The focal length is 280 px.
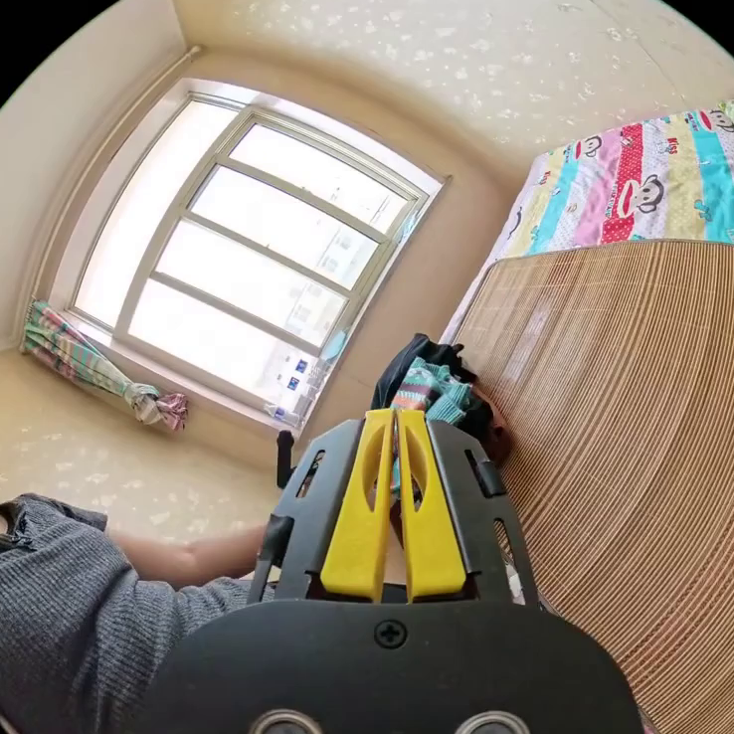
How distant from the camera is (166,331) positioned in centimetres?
154.9

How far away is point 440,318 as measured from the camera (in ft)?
5.536

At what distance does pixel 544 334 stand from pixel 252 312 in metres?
1.572

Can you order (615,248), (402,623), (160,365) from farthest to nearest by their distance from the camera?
(160,365) > (615,248) > (402,623)

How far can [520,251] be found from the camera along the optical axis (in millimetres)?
989

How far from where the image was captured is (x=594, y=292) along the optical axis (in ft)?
1.906

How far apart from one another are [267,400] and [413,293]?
1.121 m

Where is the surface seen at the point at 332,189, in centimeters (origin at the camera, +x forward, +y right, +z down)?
(164.6, -23.4, -115.6)

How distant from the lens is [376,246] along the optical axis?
1752 mm

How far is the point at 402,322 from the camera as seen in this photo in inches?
65.82

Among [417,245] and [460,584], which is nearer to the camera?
[460,584]

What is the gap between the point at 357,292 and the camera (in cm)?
174.6

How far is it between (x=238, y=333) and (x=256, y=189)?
925 mm

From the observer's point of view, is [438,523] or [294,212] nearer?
[438,523]

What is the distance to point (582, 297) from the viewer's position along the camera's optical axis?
615mm

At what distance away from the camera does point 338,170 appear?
1628 millimetres

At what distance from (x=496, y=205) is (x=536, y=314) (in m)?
1.250

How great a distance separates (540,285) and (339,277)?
1.238 meters

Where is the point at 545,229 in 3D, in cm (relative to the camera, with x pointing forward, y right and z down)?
(88.7, 66.3, -56.2)

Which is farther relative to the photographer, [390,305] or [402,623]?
[390,305]

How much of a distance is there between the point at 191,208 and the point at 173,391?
1.131m

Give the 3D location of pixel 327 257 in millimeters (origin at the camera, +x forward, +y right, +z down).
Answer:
(1720, -252, -698)

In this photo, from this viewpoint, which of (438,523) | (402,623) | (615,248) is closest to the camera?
(402,623)
